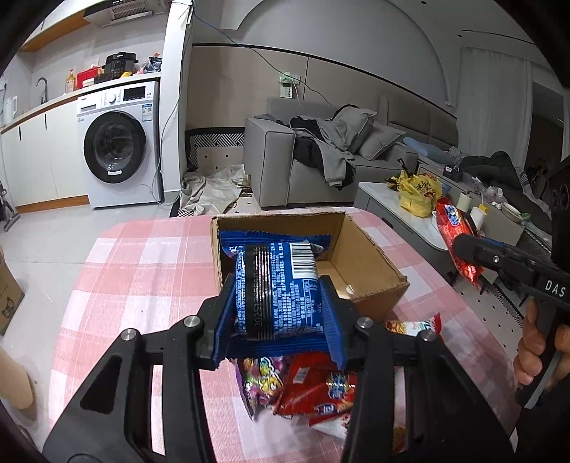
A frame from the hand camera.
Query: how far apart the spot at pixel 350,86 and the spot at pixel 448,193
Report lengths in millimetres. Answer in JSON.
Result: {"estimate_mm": 1605}
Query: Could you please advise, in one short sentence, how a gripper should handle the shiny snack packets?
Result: Please grip them gently, so that the soft packaging doesn't burst and the contents aren't crushed.
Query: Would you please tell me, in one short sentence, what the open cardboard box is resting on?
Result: The open cardboard box is resting on a table with a pink-and-white checked covering.
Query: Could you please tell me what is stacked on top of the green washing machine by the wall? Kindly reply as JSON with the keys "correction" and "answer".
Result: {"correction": "The washing machine is white, not green.", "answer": "Nothing is stacked directly on it; it sits under a countertop."}
